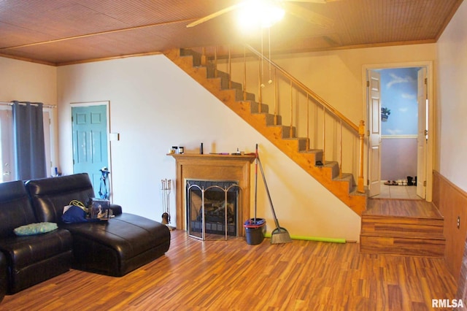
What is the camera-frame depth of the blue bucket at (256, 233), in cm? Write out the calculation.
Opposite edges: (254, 218), (254, 245)
True size across the line of sight ≈ 34.9 cm
Apparent size = 245 − 218 = 27 px
Focal length ≈ 380 px
Depth = focal length × true size ÷ apparent size = 380 × 34.9 ÷ 27 = 491.2 cm
